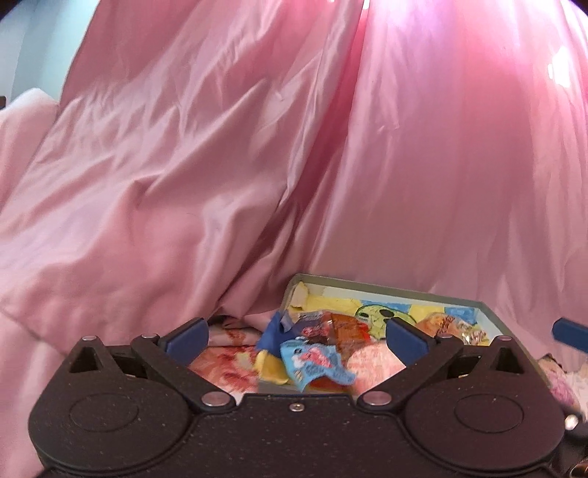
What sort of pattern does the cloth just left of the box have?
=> A floral-looking print
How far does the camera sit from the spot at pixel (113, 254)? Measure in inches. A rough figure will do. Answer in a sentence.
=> Relative to the camera, the spot at pixel (113, 254) sits at a depth of 8 inches.
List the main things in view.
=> Pink fabric, a box of colourful packets, patterned cloth, black gripper
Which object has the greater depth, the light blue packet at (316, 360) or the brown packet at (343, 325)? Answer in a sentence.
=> Of the light blue packet at (316, 360) and the brown packet at (343, 325), the one farther from the camera is the brown packet.
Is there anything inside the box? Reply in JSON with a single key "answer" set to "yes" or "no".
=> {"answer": "yes"}
